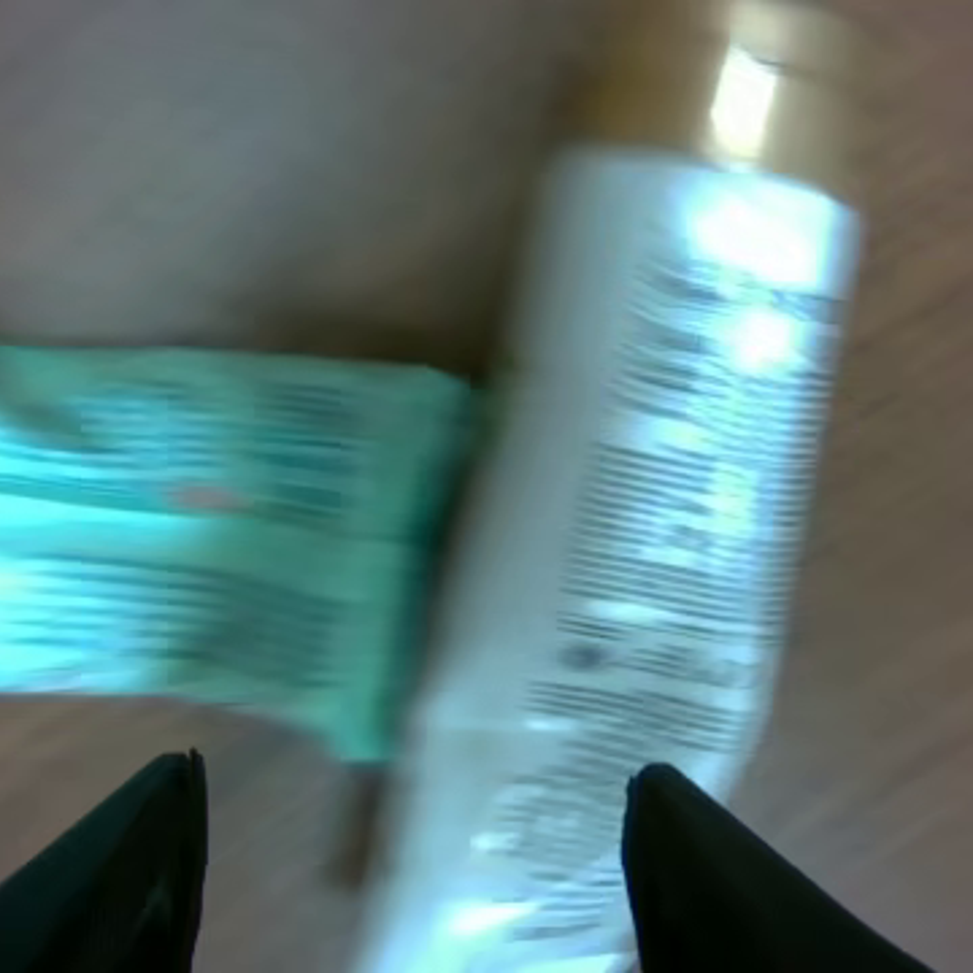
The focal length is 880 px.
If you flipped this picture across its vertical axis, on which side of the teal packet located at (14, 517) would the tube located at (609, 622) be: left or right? Left.
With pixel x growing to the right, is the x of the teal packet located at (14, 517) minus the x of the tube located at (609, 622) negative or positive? Negative.
